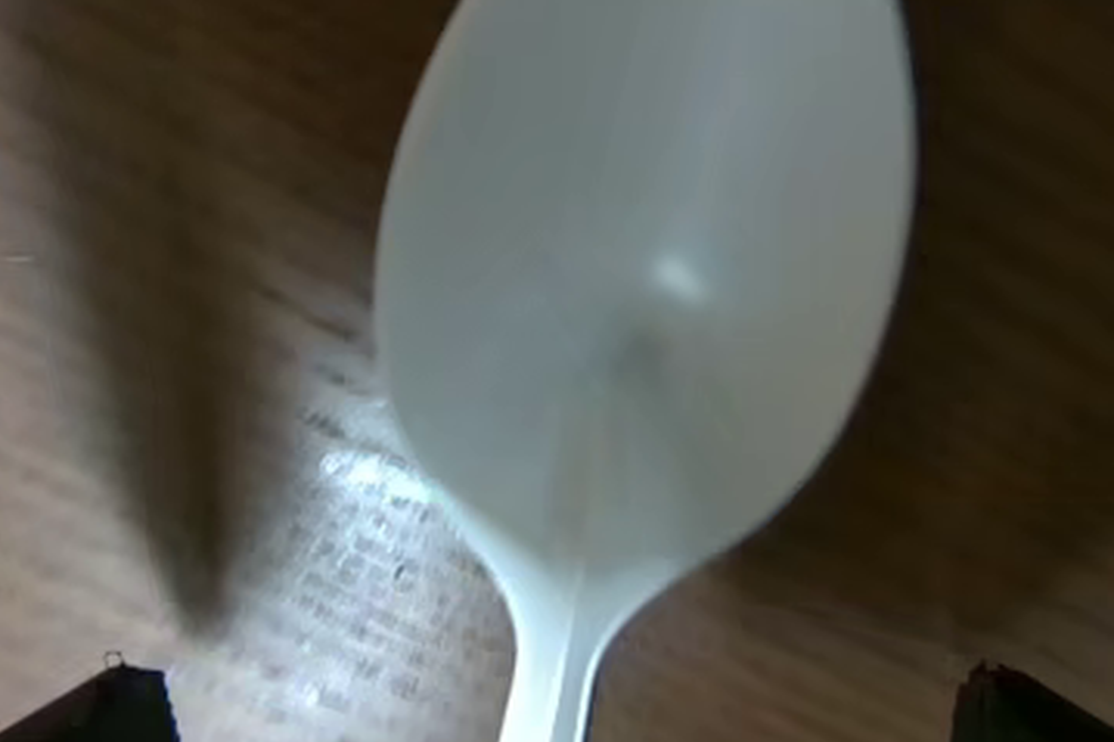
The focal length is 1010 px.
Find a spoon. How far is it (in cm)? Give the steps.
Location: (643, 237)
Opposite edges: (383, 366), (867, 366)
Size in pixels = 867 - 383 = 484 px
Physical size ~ 3.9 cm
Distance = focal length * physical size / size in pixels = 1010 * 3.9 / 484 = 8.1 cm
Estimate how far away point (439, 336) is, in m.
0.081
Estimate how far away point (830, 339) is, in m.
0.080
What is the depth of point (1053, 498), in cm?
9.6
